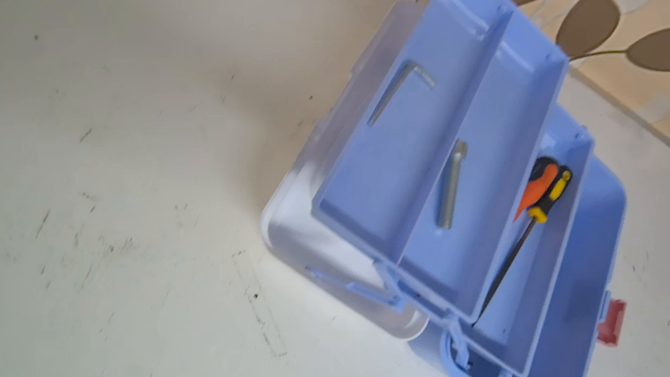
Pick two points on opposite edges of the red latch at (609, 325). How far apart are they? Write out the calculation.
Physical size ≈ 4.5 cm
Edge pixels: (605, 344), (616, 300)
Apparent size = √((616 - 605)² + (344 - 300)²) = 45 px
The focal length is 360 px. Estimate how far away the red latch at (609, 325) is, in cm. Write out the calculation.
Depth = focal length × physical size / apparent size = 360 × 4.5 / 45 = 36.0 cm
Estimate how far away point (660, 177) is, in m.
0.548
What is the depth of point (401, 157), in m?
0.249
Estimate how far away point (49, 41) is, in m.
0.280
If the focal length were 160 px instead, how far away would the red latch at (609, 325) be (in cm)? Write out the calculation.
Depth = focal length × physical size / apparent size = 160 × 4.5 / 45 = 16.0 cm
